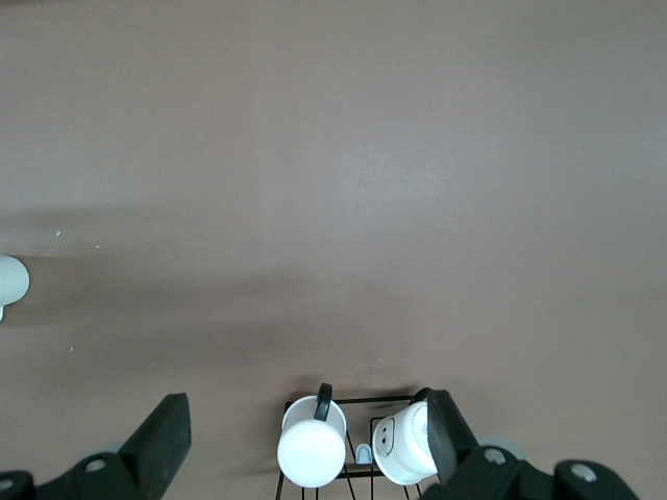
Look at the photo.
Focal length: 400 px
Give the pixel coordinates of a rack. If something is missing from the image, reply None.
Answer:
(349, 474)
